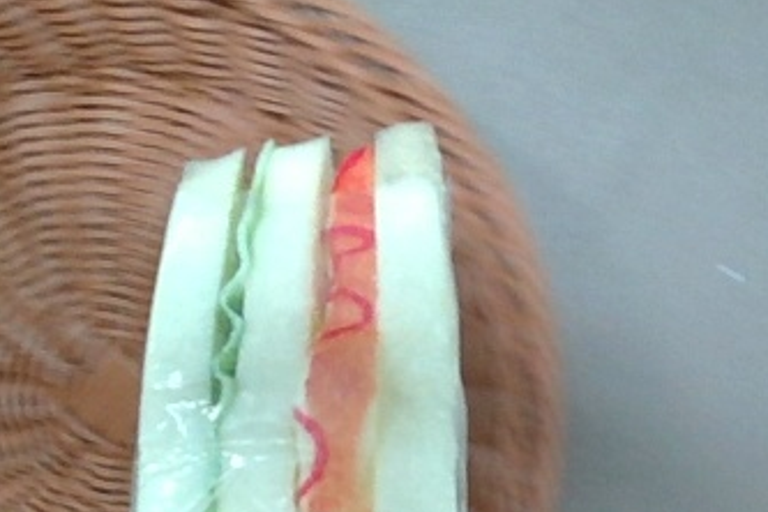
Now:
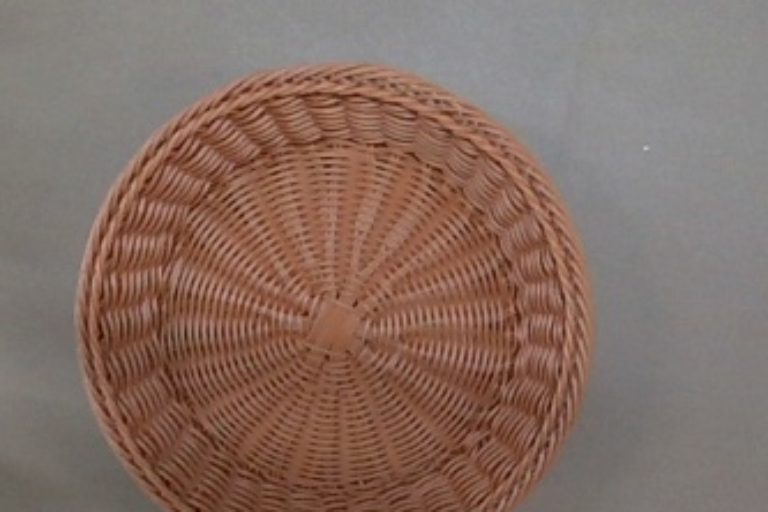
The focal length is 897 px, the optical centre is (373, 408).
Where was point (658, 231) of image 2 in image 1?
[703, 415]
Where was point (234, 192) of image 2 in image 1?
[11, 116]
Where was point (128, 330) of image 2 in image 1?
out of view
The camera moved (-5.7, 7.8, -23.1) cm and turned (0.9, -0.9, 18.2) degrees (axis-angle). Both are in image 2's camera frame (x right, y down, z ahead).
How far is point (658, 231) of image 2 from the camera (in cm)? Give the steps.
Same point in image 1: (703, 415)
Lens distortion: small
Corrected for the turn = (703, 415) rotated by (-0.9, 0.9, -18.2) degrees = (706, 323)
Parallax in y = 323 - 231 = 92 px
Pixels from centre = 323 - 408 = -85 px
Depth = (focal length * move down - pixels from centre * move ahead) / parallax = (897 * 7.8 - (-85) * (-23.1)) / 92 = (6996.6 - 1963.5) / 92 = 5033.1 / 92 = 54.7 cm
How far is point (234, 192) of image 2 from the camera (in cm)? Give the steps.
Same point in image 1: (11, 116)
Lens distortion: small
Corrected for the turn = (11, 116) rotated by (-0.9, 0.9, -18.2) degrees = (-41, 257)
Parallax in x = -41 - 234 = -275 px
Pixels from centre = -41 - 373 = -414 px
Depth = (focal length * move right - pixels from centre * move ahead) / parallax = (897 * (-5.7) - (-414) * (-23.1)) / (-275) = (-5112.9 - 9563.4) / (-275) = -14676.3 / (-275) = 53.4 cm
